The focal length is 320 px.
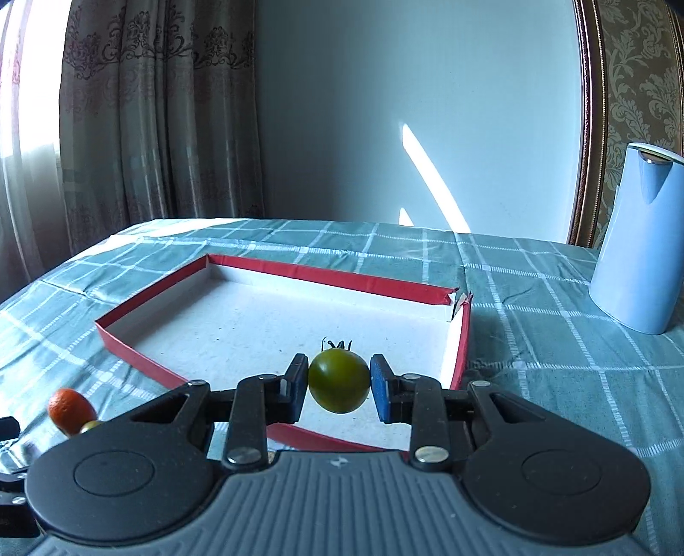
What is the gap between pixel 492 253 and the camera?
0.473 meters

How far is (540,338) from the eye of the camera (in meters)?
0.275

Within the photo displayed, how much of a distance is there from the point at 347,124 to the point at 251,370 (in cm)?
103.2

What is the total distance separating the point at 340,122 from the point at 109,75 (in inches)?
32.60

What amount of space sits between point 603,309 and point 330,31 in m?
1.200

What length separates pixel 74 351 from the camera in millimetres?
254

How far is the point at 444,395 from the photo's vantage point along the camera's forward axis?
8.8 centimetres

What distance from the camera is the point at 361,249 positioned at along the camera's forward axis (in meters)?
0.484

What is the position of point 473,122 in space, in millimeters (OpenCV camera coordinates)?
(416, -506, 835)

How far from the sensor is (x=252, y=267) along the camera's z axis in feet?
1.228

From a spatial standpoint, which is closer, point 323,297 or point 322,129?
point 323,297

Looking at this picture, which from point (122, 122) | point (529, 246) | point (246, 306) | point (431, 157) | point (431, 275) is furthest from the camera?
point (431, 157)

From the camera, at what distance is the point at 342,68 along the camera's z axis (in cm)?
96.0

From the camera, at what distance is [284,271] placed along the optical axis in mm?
360

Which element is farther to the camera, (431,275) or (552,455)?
(431,275)

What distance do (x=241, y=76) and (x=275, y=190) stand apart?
53.2cm

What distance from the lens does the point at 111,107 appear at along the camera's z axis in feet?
2.188

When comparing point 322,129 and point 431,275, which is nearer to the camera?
point 431,275

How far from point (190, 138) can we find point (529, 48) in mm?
1133

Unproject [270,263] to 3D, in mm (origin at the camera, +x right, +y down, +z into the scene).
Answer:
(-80, -26, 366)

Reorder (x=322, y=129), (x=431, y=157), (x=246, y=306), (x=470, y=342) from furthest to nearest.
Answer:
(x=322, y=129)
(x=431, y=157)
(x=246, y=306)
(x=470, y=342)

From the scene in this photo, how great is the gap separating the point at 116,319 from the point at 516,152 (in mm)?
1032

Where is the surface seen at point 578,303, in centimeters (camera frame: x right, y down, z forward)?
(31.1, 2.4, 32.9)
